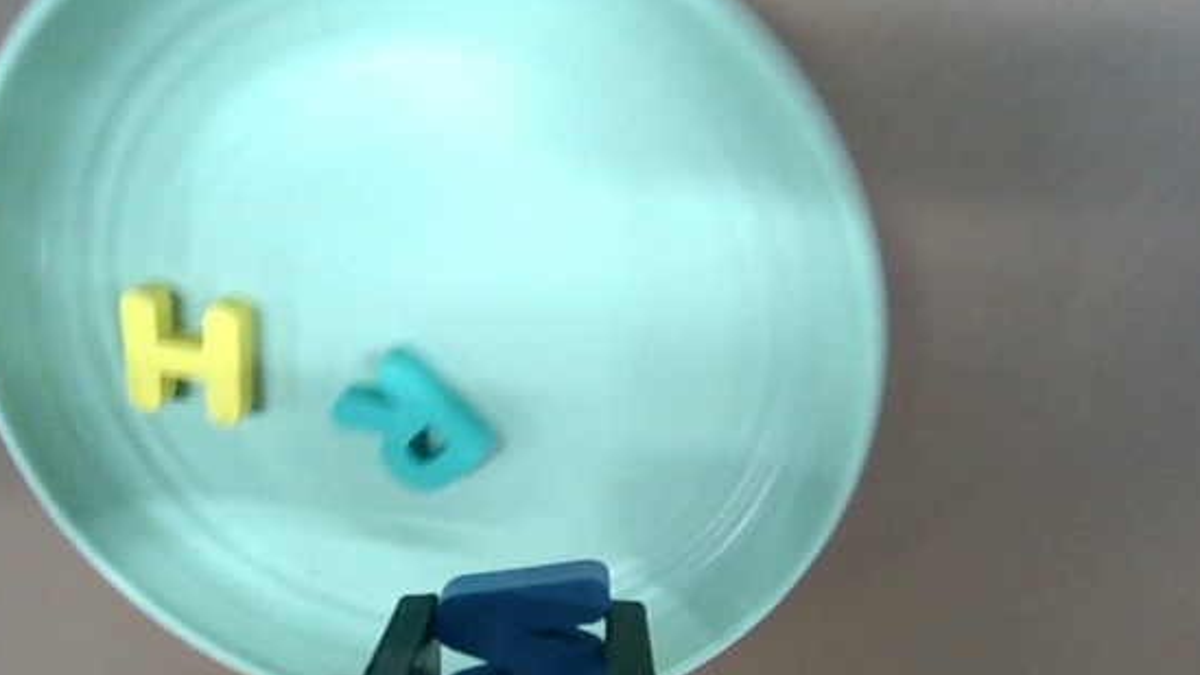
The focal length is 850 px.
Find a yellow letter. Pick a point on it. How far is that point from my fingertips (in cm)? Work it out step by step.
Where the fingertips would meet: at (519, 672), depth ~ 16.4 cm
Yellow letter: at (160, 354), depth ~ 20.3 cm
Forward = object depth - fingertip depth = 20.3 - 16.4 = 3.9 cm
Right of the fingertips ~ -8.9 cm
Down from the fingertips ~ -6.2 cm
Straight-line distance = sqrt(forward**2 + right**2 + down**2) = sqrt(3.9**2 + (-8.9)**2 + (-6.2)**2) = 11.5 cm
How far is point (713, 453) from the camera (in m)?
0.203
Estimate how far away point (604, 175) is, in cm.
18.3
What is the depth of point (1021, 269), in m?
0.187
